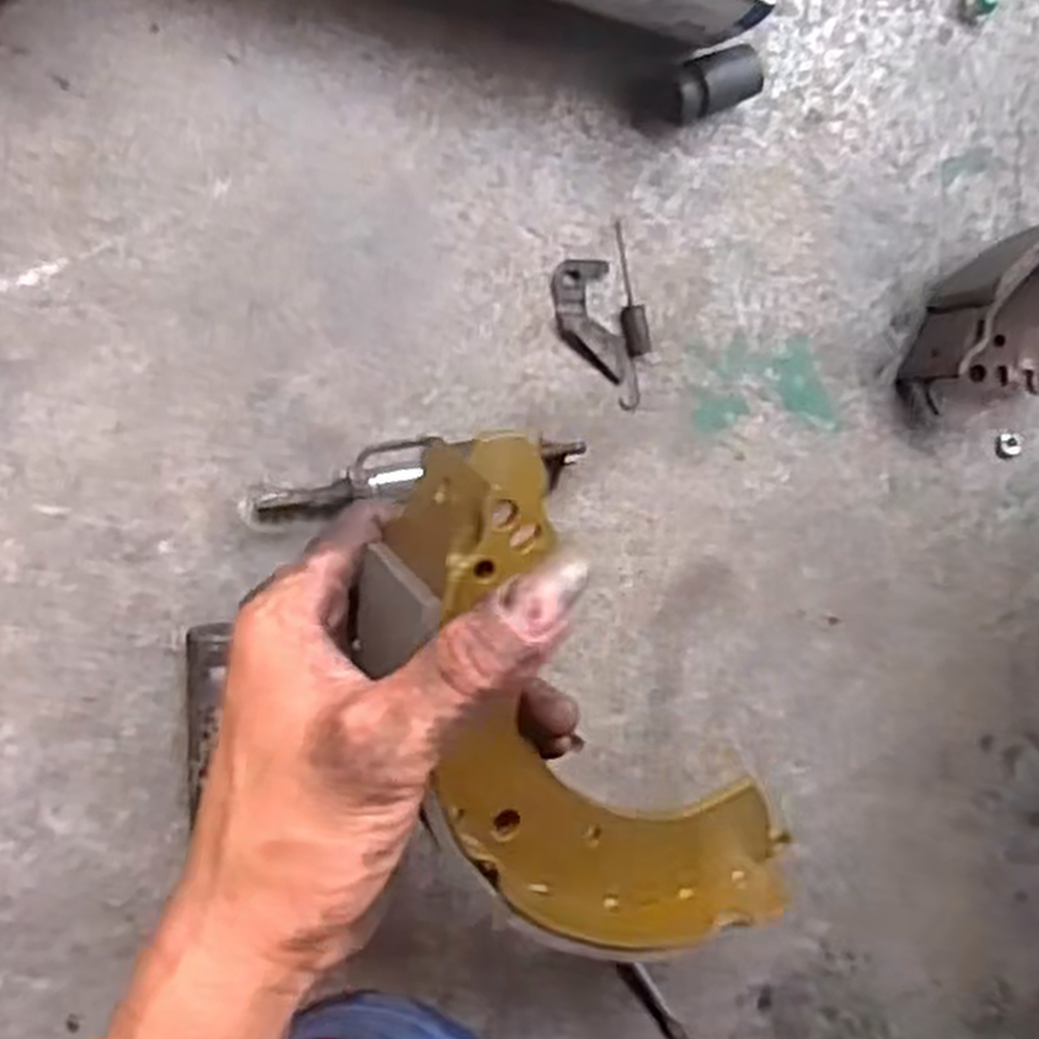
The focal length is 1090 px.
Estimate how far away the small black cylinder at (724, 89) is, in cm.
44.8
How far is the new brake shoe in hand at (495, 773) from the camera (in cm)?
33.8
